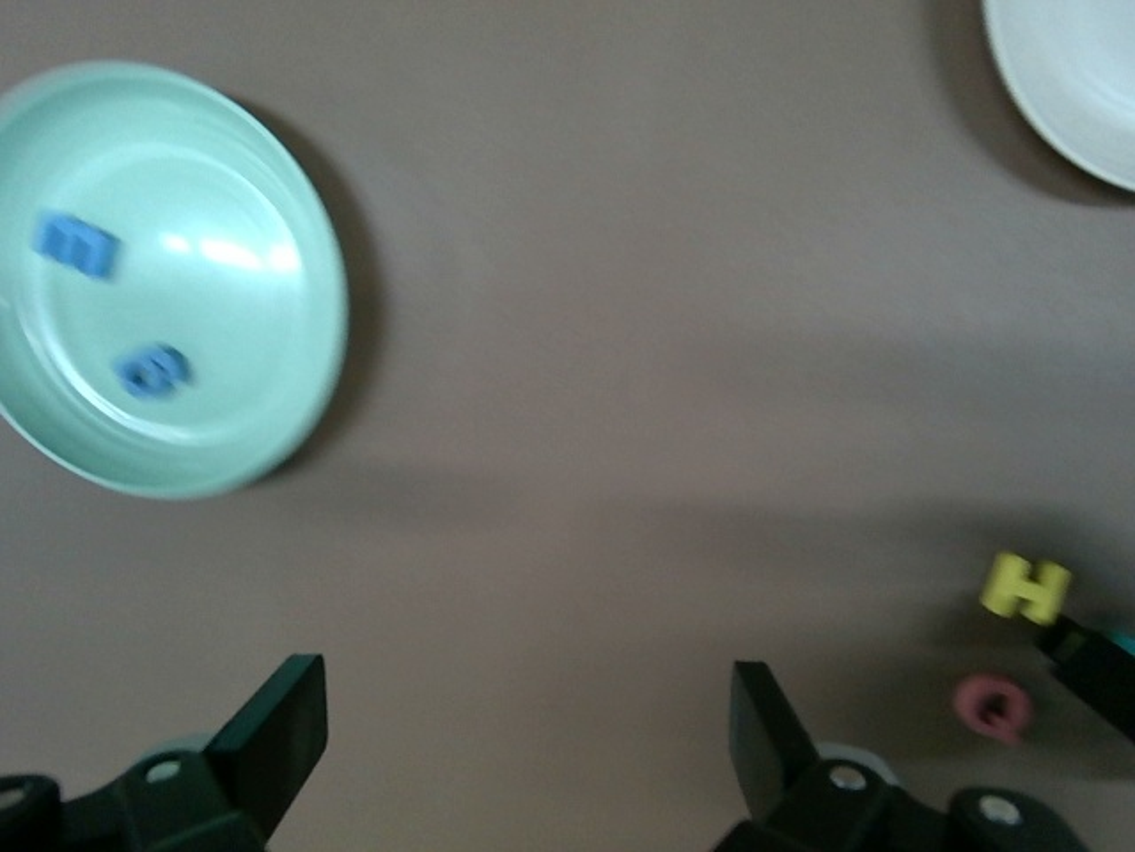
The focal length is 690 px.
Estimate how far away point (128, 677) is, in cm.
39.7
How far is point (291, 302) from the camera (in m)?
0.338
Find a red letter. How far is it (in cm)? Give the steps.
Position in the image: (994, 703)
Opposite edges: (956, 686), (1029, 722)
Size in the image = sqrt((1029 - 956)^2 + (722 - 686)^2) = 81 px
Real size ≈ 4.0 cm
Distance from the camera = focal length * real size / size in the image = 690 * 4.0 / 81 = 34.1 cm
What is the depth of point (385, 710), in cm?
38.9
